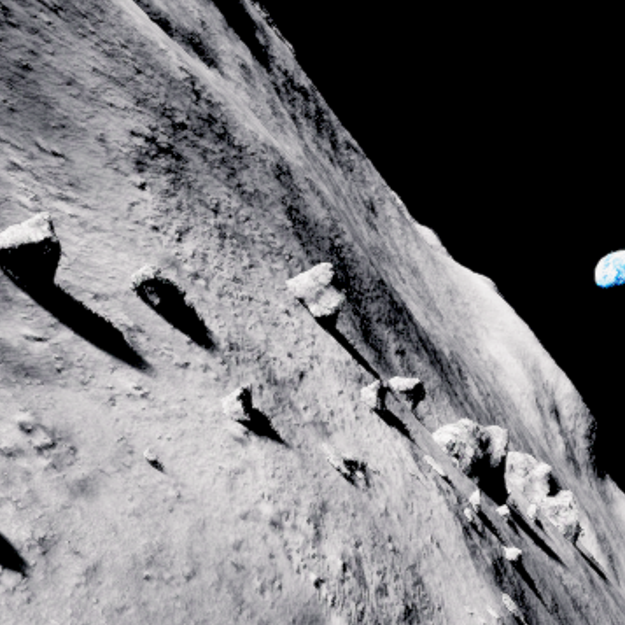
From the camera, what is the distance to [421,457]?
151 feet

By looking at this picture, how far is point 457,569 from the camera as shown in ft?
97.5

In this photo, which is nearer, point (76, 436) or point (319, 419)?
point (76, 436)

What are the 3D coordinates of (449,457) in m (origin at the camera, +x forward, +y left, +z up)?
(60.25, -15.08, -16.09)

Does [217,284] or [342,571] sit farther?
[217,284]

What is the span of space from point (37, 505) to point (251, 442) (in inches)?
501

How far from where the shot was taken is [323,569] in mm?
18570

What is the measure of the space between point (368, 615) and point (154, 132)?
46.5 meters

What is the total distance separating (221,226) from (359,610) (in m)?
38.8

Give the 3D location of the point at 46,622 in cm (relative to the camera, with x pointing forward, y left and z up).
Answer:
(908, 434, -508)

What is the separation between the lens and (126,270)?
2976cm

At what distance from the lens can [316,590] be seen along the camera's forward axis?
17.1 meters

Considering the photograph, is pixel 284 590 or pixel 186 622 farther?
pixel 284 590

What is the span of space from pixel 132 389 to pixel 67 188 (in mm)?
19111

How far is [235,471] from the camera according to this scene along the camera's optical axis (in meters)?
20.0

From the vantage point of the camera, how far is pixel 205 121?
230 ft

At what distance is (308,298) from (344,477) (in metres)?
28.4

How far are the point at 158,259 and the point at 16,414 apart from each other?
23.3m

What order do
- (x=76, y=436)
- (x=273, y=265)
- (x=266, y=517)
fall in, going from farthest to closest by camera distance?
(x=273, y=265) > (x=266, y=517) > (x=76, y=436)

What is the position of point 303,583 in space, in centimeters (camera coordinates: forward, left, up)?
(1686, 25, -839)

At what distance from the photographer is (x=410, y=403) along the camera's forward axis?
220 feet

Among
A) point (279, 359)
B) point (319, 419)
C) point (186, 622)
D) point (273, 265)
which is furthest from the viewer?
point (273, 265)

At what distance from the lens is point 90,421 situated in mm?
15470
